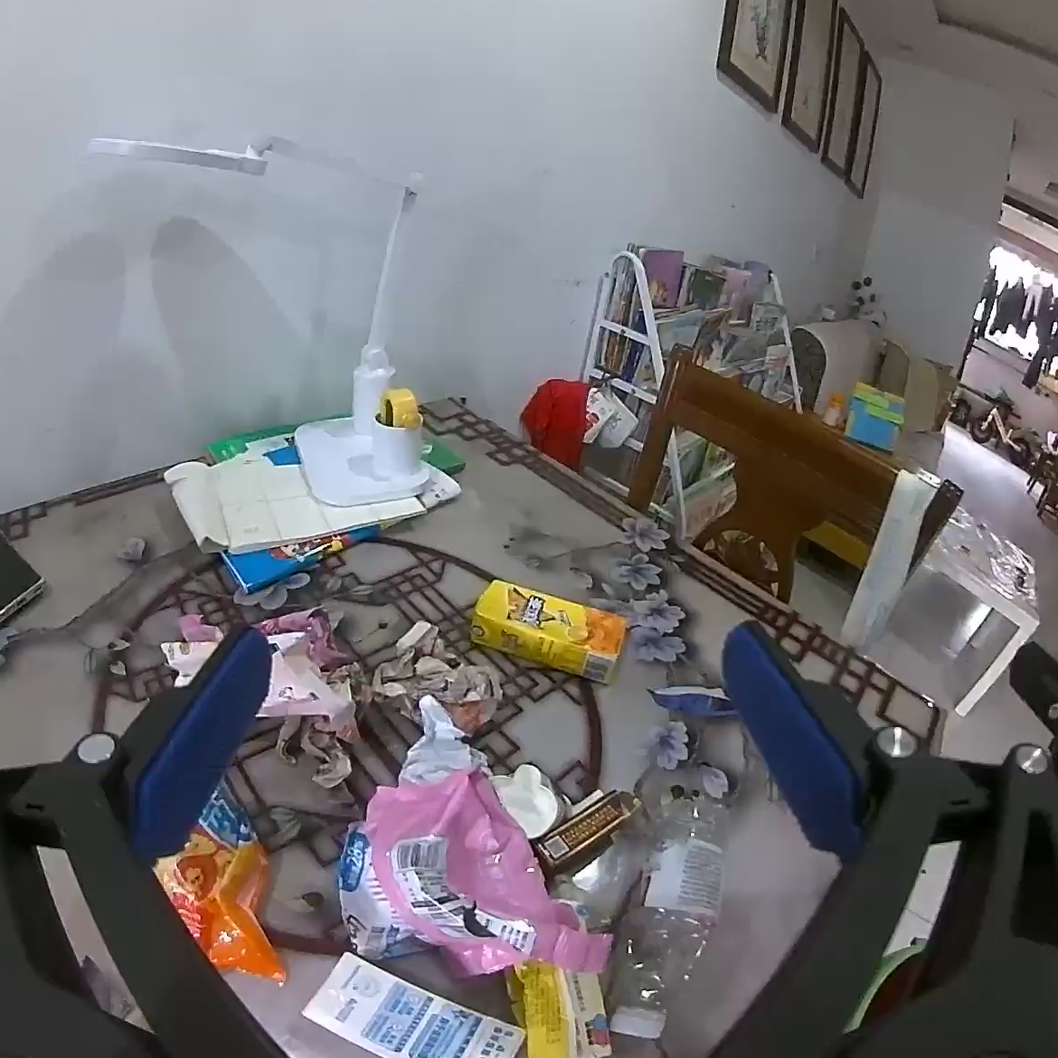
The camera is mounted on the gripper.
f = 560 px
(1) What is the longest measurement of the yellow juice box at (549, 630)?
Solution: 13 centimetres
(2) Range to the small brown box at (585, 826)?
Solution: 30 centimetres
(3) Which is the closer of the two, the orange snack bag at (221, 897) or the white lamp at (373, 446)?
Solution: the orange snack bag
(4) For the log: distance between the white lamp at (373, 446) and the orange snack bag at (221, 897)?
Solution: 50 centimetres
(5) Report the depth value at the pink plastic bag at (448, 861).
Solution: 23 centimetres
